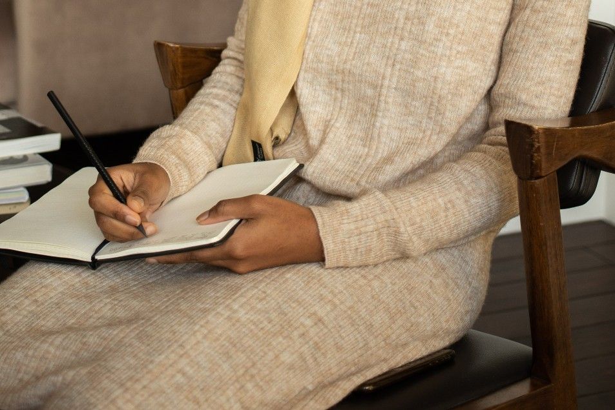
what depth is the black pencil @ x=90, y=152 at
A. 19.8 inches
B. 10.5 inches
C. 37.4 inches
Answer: C.
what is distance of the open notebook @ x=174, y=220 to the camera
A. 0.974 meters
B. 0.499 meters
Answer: A.
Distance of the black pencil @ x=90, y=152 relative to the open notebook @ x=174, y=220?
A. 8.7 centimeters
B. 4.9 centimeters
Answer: A.
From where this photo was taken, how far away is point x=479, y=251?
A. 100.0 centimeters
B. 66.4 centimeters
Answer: A.
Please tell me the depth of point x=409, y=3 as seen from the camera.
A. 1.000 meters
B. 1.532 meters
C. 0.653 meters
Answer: A.
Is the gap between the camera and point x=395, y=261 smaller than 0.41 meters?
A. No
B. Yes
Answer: A.
